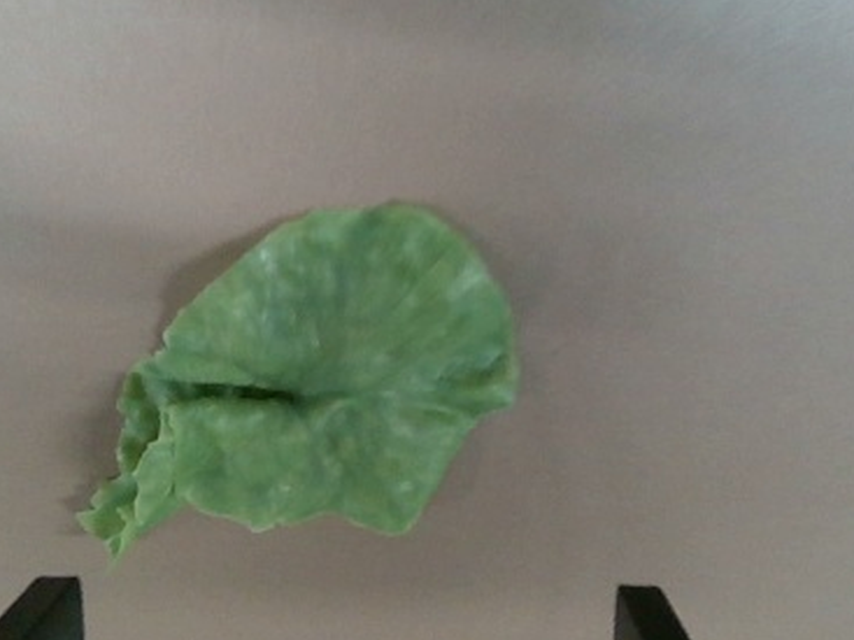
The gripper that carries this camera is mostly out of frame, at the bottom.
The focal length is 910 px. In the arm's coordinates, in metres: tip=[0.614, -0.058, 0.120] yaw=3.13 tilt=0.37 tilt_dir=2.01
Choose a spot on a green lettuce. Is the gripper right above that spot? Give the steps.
Green lettuce: at (319, 385)
Where the gripper would land: (303, 332)
Error right in the picture ~ 0.004 m
Error up in the picture ~ -0.020 m
Picture right, in the arm's axes = (cos(yaw), sin(yaw)) = (cos(3.13), sin(3.13)) = (-1.000, 0.012)
Picture up, in the arm's axes = (-sin(yaw), cos(yaw)) = (-0.012, -1.000)
Move = error right * picture right + error up * picture up = 0.004 * (-1.000, 0.012) + (-0.020) * (-0.012, -1.000) = (-0.004, 0.020) m
New position = tip + move = (0.614, -0.058) + (-0.004, 0.020) = (0.610, -0.038) m
Length of the move = sqrt((-0.004)**2 + 0.020**2) = 0.02040 m
Lined up (within 0.02 m)? 0.02040 >= 0.02, so no
